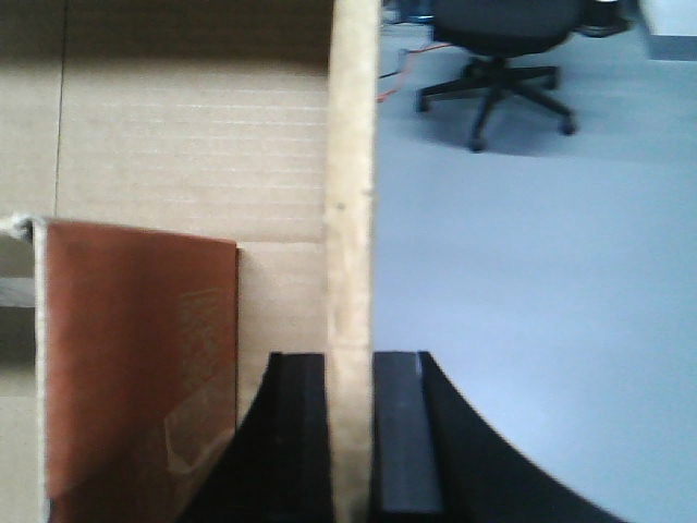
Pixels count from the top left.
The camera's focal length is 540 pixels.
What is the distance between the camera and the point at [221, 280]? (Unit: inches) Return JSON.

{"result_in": 9.6}

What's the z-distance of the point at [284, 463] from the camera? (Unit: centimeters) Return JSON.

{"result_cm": 7.8}

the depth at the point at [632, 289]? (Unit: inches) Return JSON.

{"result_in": 49.0}

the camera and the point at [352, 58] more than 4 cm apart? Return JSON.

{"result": true}

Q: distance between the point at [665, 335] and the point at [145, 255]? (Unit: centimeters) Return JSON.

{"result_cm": 129.9}

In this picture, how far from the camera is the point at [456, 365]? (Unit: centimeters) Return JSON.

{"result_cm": 122.2}

